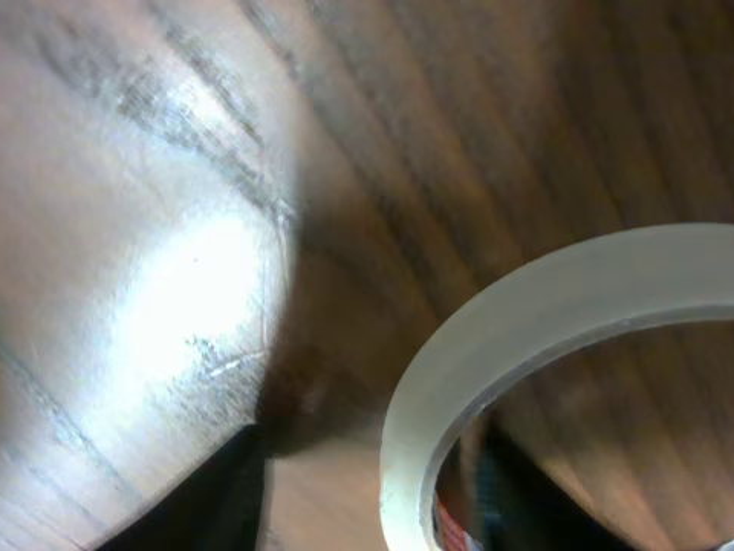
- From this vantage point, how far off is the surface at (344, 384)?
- 0.091 m
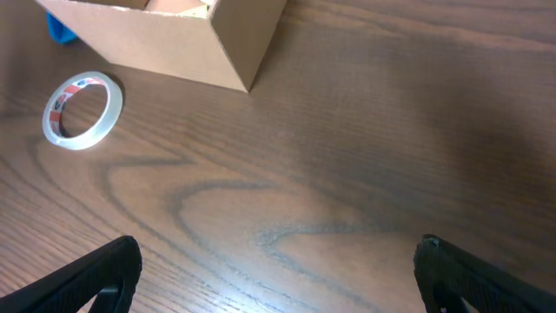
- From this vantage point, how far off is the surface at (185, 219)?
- 0.259 m
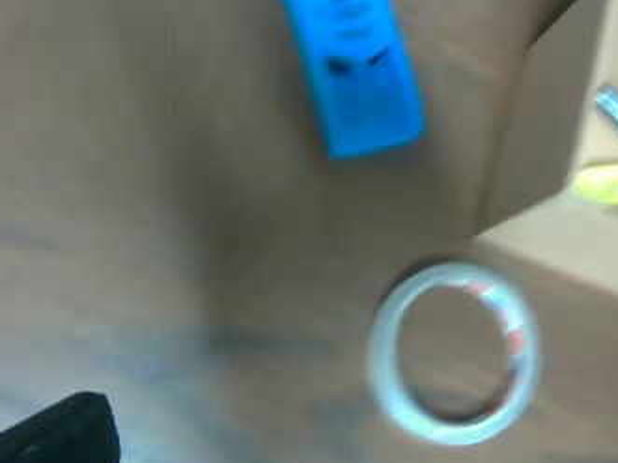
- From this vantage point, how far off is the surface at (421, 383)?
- 0.321 m
